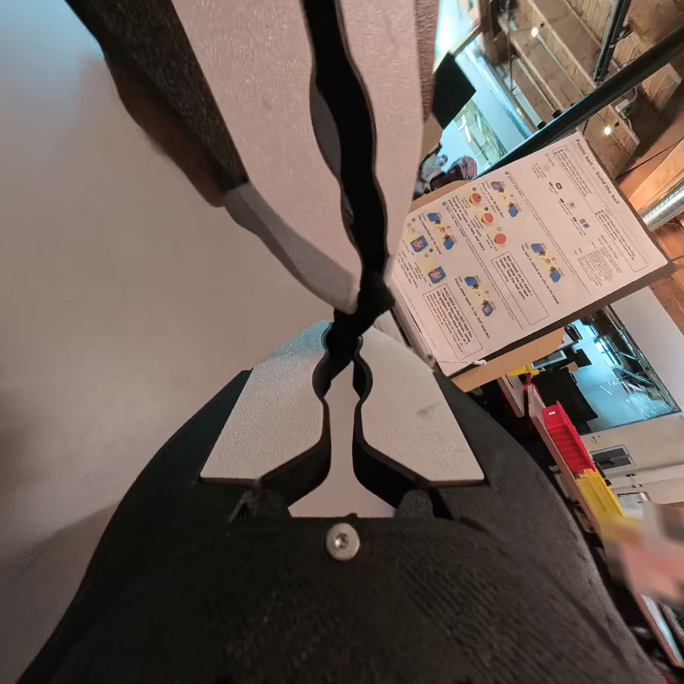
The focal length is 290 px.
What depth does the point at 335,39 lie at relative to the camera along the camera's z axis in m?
0.069

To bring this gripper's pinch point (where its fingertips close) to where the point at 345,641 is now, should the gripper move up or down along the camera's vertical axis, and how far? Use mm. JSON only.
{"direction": "down", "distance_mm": 49}

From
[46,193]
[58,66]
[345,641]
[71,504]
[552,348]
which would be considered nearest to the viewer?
[345,641]

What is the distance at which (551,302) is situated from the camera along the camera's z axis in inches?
18.71

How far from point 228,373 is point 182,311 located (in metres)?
0.075

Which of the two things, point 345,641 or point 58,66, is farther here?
point 58,66

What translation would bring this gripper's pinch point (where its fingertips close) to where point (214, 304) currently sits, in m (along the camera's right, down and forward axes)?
(-0.141, -0.034, 0.172)

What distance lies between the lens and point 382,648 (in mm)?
39

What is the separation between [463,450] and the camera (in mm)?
70

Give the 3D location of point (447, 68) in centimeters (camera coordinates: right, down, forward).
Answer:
(57.5, -149.7, 156.9)

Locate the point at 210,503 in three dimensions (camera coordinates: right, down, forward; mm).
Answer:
(-27, 33, 59)

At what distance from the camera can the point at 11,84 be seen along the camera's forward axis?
25.3 centimetres

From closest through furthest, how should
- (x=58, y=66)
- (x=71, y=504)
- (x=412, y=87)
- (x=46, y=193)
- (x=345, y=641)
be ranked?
(x=345, y=641), (x=412, y=87), (x=71, y=504), (x=46, y=193), (x=58, y=66)

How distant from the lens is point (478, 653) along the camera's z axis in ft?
0.128

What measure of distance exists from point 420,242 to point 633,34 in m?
5.655

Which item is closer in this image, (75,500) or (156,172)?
(75,500)

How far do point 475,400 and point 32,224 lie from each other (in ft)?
7.141

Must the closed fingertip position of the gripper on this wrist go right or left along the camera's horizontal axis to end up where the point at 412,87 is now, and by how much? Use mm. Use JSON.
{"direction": "right", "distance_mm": 20}

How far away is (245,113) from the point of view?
61 millimetres

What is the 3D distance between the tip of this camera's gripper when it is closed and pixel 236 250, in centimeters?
30.2

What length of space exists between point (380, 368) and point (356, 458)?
0.101ft

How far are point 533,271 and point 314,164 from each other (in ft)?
1.748

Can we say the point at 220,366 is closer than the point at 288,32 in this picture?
No

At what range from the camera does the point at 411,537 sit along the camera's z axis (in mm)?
51

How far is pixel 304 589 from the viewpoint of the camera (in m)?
0.044

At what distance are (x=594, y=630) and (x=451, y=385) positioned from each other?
0.181 feet

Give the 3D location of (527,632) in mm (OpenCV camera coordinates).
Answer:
(26, 41, 41)
